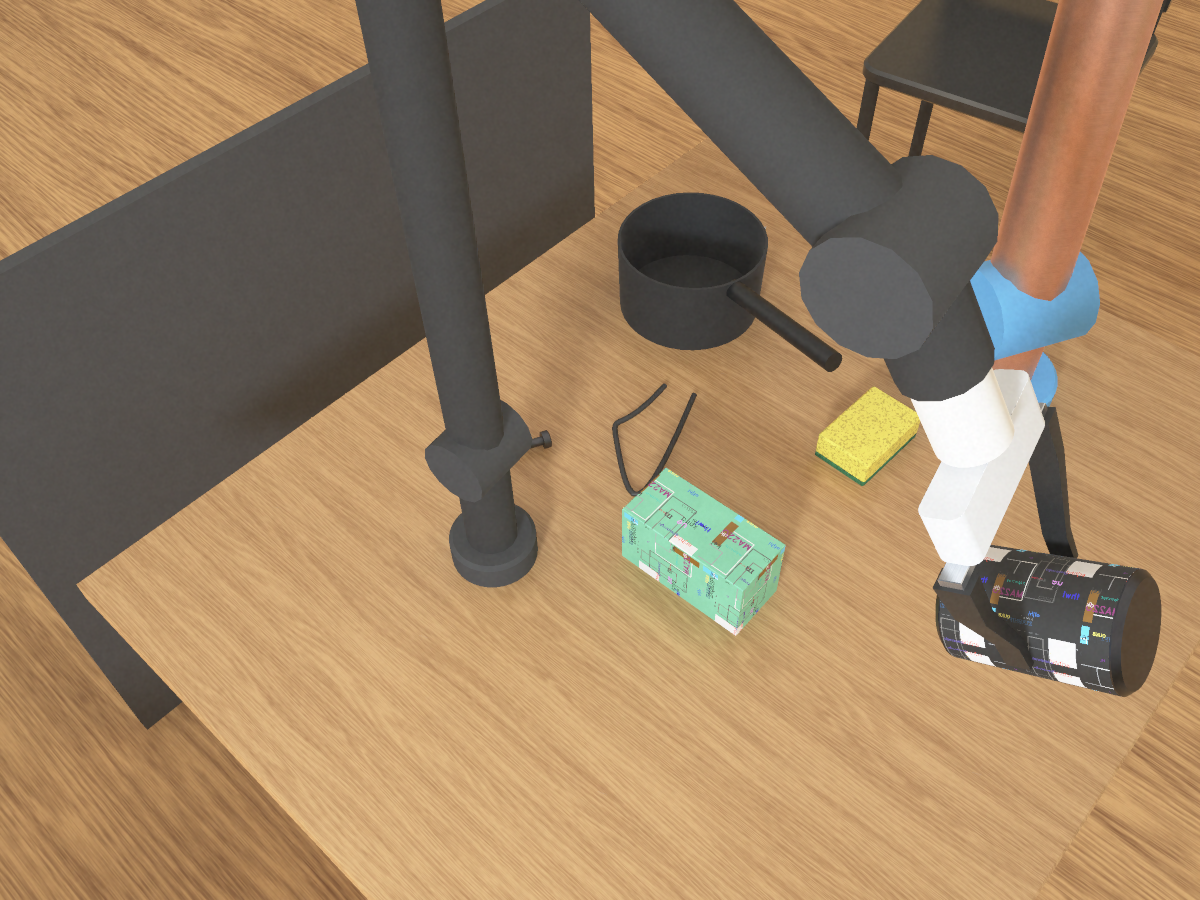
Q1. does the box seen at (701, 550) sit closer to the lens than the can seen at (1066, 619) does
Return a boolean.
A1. false

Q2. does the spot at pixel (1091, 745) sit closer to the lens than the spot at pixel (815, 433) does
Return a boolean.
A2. true

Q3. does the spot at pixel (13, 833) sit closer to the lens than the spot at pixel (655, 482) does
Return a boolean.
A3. false

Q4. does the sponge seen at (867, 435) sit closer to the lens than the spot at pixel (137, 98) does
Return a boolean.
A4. true

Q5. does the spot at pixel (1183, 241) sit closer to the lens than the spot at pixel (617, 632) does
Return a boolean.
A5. false

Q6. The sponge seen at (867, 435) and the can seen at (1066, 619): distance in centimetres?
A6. roughly 52.6 cm

